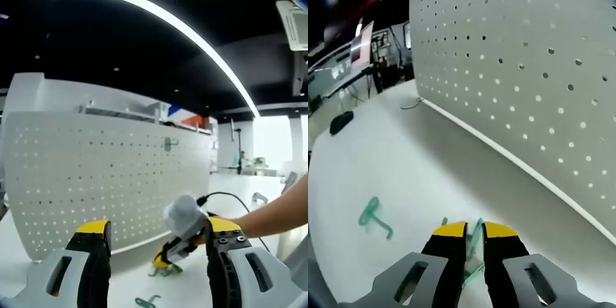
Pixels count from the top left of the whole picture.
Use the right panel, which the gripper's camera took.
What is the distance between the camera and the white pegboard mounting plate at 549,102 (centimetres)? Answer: 10.3 centimetres, roughly.
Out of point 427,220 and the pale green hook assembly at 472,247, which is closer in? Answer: The pale green hook assembly at 472,247 sits closer.
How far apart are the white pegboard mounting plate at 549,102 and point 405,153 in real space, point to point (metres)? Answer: They're about 0.204 metres apart.
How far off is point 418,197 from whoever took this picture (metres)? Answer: 0.154 metres from the camera.
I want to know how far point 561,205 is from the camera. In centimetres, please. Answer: About 13.3 centimetres.
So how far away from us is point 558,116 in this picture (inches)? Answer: About 4.0 inches.
